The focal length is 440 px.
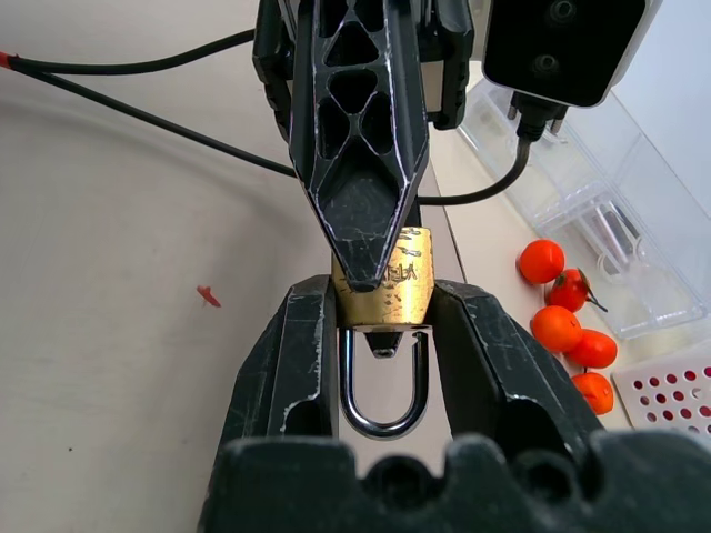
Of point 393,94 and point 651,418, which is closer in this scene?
point 393,94

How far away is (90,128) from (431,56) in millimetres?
185

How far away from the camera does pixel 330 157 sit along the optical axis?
0.267ft

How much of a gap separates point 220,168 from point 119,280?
3.59 inches

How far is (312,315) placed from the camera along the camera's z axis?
0.079 m

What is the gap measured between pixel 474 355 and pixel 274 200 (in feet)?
0.721

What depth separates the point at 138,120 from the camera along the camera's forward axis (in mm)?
237

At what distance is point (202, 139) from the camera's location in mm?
252

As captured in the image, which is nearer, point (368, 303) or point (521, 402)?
point (521, 402)

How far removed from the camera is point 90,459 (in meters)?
0.168

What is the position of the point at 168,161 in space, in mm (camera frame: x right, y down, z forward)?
(-100, -57, 240)

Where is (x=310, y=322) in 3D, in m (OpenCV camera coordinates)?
(-0.007, 0.010, 0.077)

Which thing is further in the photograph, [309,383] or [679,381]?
[679,381]

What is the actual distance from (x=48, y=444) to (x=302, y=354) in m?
0.151

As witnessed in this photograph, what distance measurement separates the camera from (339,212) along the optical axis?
7.9cm

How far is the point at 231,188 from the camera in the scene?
0.257 metres

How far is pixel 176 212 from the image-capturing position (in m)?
0.231
